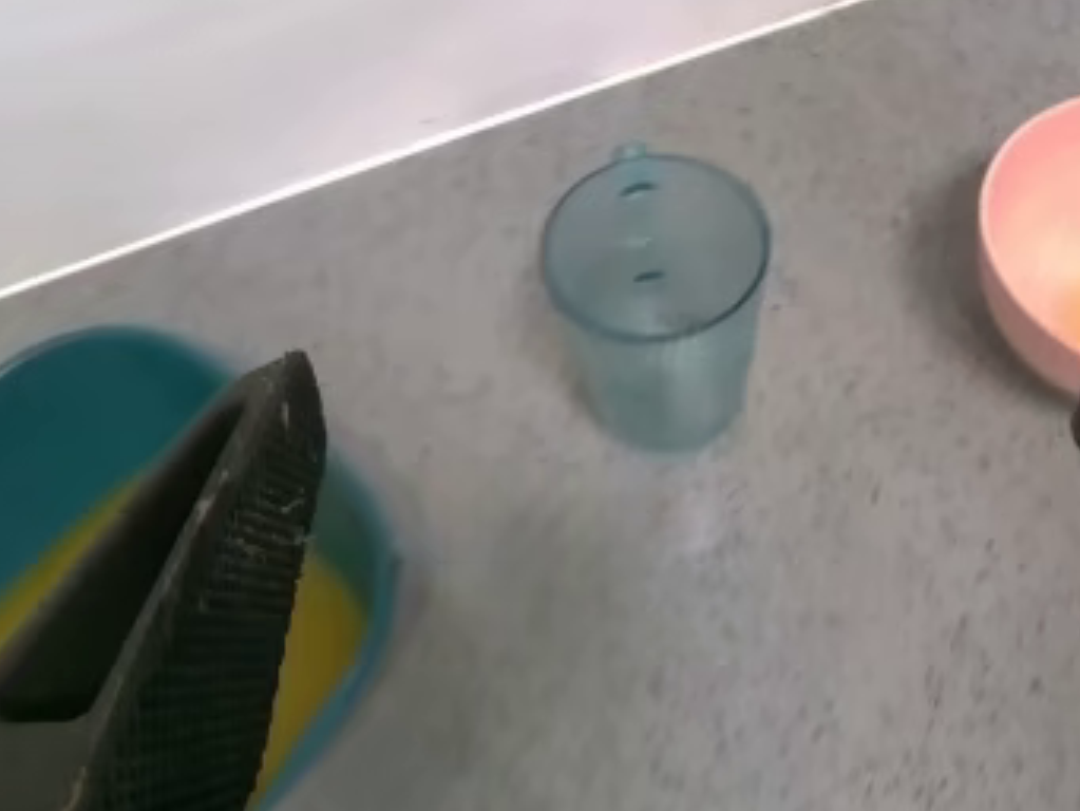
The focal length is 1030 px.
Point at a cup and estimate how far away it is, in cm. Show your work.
Location: (657, 239)
Edge pixels: (624, 438), (671, 157)
Size in pixels = sqrt((671 - 624)**2 + (438 - 157)**2) = 285 px
Physical size ~ 12.0 cm
Depth = focal length * physical size / size in pixels = 1030 * 12.0 / 285 = 43.4 cm
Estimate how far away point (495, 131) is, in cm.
55.4
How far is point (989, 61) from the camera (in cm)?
54.8
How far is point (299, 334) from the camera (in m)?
0.505
